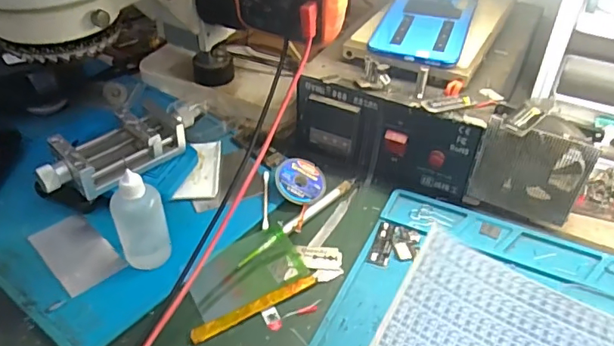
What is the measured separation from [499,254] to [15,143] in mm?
448

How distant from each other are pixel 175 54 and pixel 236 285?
33.8cm

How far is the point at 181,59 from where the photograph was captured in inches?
24.04

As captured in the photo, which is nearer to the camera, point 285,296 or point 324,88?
point 285,296

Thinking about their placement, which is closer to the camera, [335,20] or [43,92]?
[335,20]

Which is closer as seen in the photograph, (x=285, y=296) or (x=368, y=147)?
(x=285, y=296)

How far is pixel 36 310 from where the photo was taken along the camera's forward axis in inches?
14.29

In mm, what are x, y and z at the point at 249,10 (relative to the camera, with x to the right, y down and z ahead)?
(-44, -124, 397)

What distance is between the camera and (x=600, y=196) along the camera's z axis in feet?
1.47

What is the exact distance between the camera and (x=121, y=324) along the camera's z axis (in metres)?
0.36

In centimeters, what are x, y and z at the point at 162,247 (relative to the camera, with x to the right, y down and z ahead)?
(-11.1, 5.8, 39.7)

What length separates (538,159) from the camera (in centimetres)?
40.9

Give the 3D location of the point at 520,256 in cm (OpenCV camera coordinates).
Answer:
(16.7, 6.5, 40.5)

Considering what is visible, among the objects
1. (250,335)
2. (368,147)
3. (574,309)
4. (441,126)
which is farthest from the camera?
(368,147)

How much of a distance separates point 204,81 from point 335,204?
222 mm

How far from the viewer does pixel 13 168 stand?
480 millimetres

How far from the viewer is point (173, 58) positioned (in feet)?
2.00

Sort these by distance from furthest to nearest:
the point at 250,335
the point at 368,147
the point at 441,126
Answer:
the point at 368,147 → the point at 441,126 → the point at 250,335

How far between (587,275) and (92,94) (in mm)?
499

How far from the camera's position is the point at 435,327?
0.812 ft

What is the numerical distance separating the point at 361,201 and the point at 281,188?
71mm

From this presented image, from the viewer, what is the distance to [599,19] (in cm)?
50.9

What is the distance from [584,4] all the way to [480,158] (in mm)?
218
